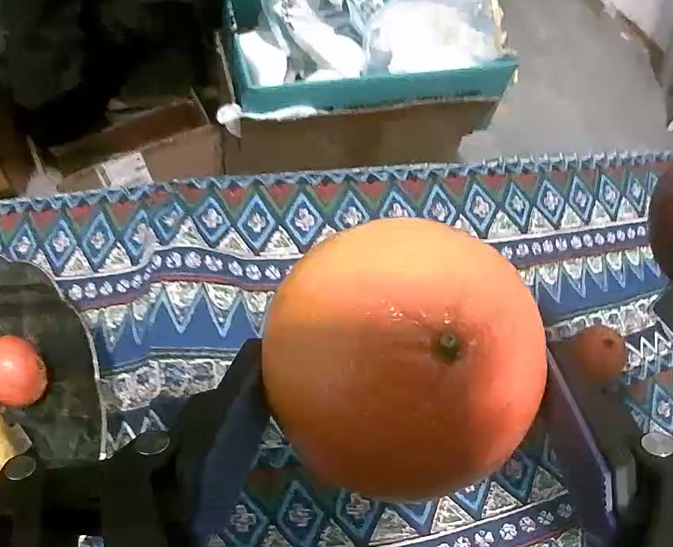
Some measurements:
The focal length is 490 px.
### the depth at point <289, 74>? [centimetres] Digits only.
55.6

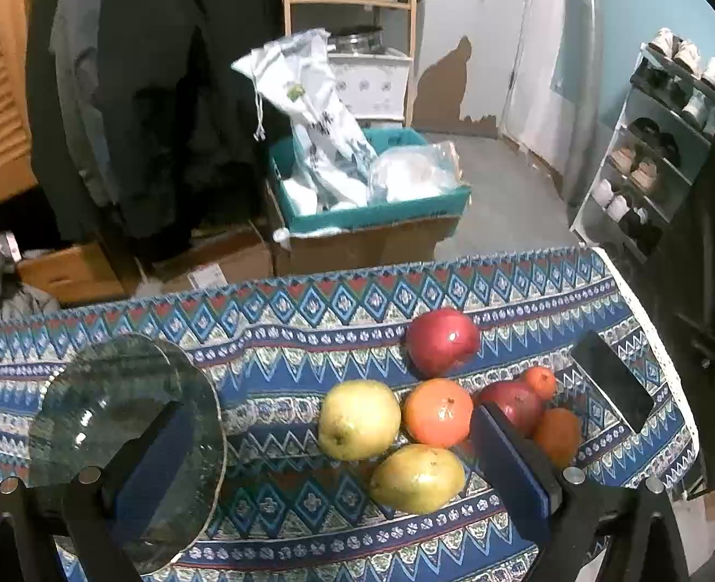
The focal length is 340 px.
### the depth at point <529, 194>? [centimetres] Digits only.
135.1

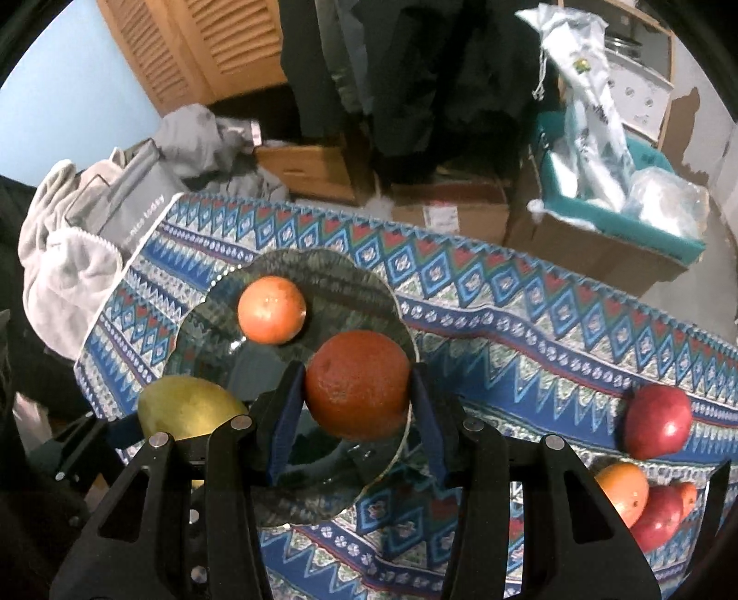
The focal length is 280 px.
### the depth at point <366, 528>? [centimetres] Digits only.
16.3

